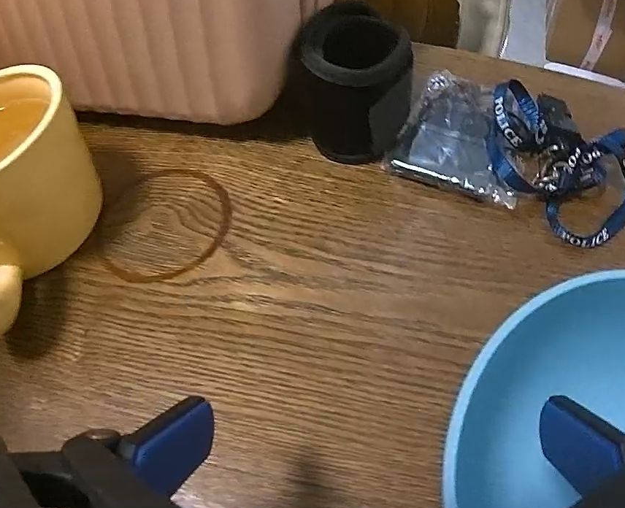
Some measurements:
- How far is the blue lanyard seen at (x=564, y=161) away from the yellow mug seen at (x=8, y=168)?
- Best guess: 293mm.
- Is the blue lanyard seen at (x=564, y=161) more distant from the camera than 500mm? Yes or no?
- no
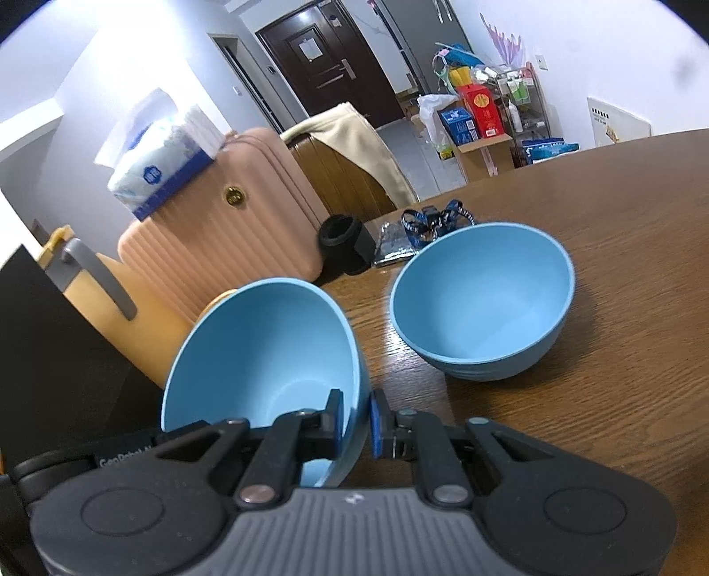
- How far is the blue lanyard seen at (x=437, y=219) away from the point at (x=317, y=137)?
- Best guess: 336mm.
- Is the blue lanyard seen at (x=437, y=219) more distant from the camera than 300mm? Yes or no?
- yes
